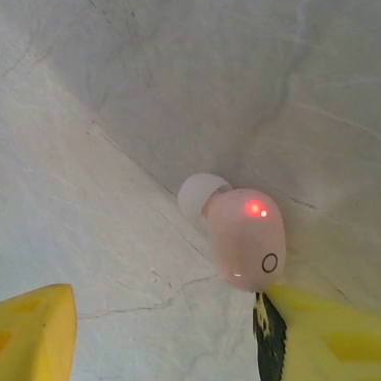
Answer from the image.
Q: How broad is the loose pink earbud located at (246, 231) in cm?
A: 1.8 cm
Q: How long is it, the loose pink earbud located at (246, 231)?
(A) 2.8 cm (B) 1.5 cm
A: A
